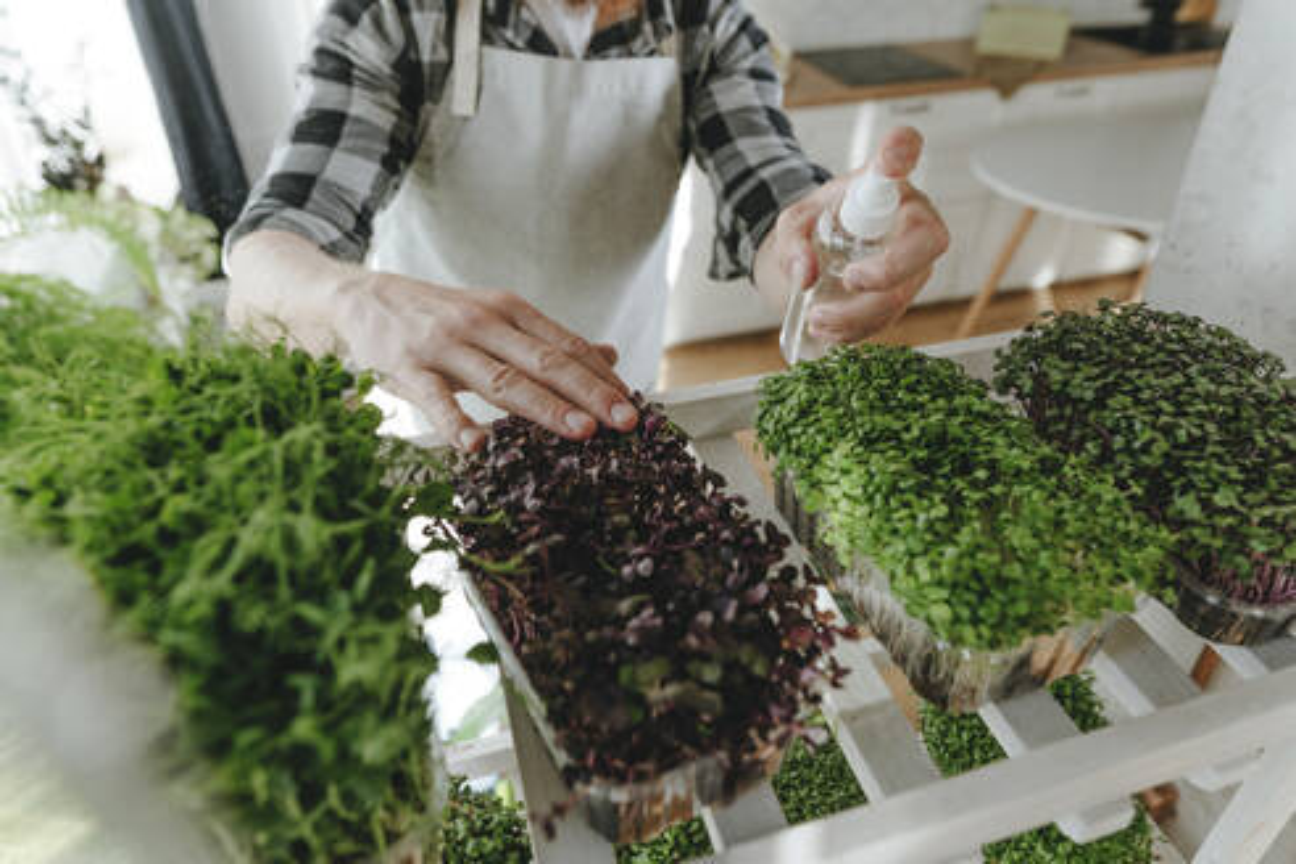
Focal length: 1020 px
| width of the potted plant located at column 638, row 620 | 0.122m |
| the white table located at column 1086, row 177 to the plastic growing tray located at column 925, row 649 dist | 1.361m |
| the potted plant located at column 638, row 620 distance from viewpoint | 0.397m |
